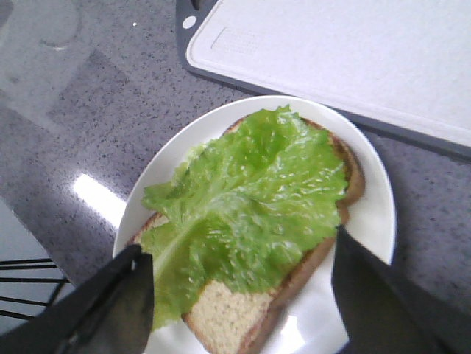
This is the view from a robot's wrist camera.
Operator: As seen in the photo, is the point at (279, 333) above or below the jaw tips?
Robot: In the photo, the point at (279, 333) is below the jaw tips.
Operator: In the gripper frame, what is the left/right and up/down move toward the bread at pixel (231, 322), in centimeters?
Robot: It's 0.4 centimeters to the left and 7.2 centimeters down.
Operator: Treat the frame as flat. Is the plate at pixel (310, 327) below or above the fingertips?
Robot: The plate at pixel (310, 327) appears below the fingertips in the frame.
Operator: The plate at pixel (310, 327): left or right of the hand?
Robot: My answer: right.
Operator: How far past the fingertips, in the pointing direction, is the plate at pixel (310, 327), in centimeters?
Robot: 4.9 centimeters more.
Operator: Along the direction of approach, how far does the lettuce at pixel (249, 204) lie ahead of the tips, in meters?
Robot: Estimated 0.084 meters.
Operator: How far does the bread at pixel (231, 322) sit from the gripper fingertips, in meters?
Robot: That's about 0.090 meters.
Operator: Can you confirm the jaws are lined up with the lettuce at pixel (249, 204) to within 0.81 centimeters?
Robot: no
